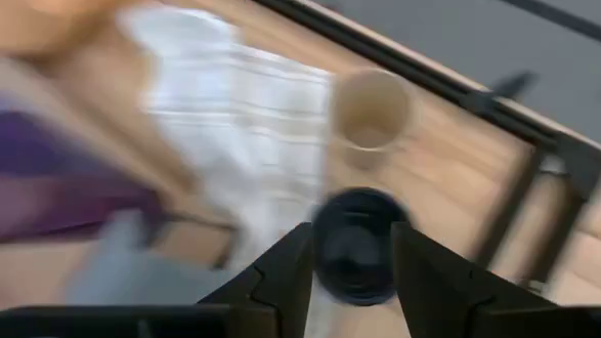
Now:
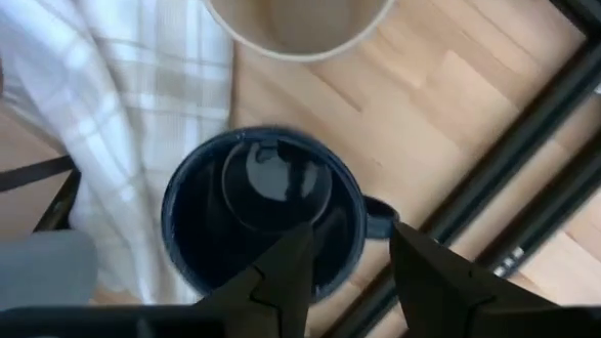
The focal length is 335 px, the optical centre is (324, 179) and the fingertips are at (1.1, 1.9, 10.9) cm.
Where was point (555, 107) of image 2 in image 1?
[525, 182]
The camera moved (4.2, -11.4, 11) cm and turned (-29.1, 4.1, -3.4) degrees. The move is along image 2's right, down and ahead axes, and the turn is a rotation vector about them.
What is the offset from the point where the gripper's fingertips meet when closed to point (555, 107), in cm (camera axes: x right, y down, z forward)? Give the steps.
Match in image 1: (525, 182)
Lens distortion: small
Without the rotation = (525, 182) rotated by (29.1, -4.1, 3.4) degrees = (521, 14)
Shift in y = 14 − 107 = -93 px
Pixels from centre = 14 − 179 = -165 px
Depth = (focal length × move down − pixels from centre × move ahead) / shift = (335 × (-11.4) − (-165) × 11) / (-93) = (-3819 − (-1815)) / (-93) = -2004 / (-93) = 21.5 cm
Right of the camera ≈ 15.0 cm
Down from the camera ≈ -4.7 cm
Offset = (right, down, depth) − fingertips = (15.0, -4.7, 21.5) − (1.1, 1.9, 10.9) = (13.9, -6.6, 10.6) cm
Would the fingertips close on that exact spot? no
